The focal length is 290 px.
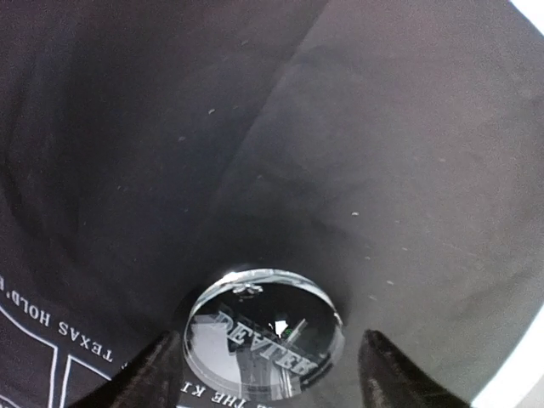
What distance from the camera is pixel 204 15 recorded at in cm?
7.8

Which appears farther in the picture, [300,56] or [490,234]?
[490,234]

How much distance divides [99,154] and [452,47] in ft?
0.445

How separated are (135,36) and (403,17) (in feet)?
0.306

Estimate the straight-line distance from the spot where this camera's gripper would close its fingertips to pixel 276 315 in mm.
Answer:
12

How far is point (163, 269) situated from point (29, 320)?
0.266 ft

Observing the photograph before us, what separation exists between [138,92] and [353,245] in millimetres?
89

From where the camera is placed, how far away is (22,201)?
0.084 meters

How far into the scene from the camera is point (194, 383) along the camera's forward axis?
10.3 cm

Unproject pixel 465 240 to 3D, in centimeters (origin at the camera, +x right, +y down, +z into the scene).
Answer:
(8.3, 1.7, 10.3)

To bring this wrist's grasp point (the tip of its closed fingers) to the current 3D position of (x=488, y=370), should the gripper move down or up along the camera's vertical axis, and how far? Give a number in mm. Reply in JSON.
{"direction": "down", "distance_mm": 62}

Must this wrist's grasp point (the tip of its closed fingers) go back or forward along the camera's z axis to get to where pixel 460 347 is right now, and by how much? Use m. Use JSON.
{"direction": "forward", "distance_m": 0.025}

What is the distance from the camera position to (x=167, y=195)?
3.51 inches

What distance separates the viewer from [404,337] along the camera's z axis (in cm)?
11.1

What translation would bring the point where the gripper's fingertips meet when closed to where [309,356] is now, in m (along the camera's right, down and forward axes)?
(0.016, 0.011, 0.010)

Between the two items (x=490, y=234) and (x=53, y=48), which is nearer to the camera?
(x=53, y=48)

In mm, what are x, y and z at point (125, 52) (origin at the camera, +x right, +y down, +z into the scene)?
(-47, -48, 78)

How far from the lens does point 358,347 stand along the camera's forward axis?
7.8 centimetres

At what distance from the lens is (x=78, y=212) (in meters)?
0.087

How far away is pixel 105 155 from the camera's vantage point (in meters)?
0.084

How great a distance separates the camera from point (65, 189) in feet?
0.278

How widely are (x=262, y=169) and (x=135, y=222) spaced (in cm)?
4.6

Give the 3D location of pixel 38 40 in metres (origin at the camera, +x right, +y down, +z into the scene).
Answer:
(-0.085, -0.059, 0.072)

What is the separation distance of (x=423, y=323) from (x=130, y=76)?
0.497 feet
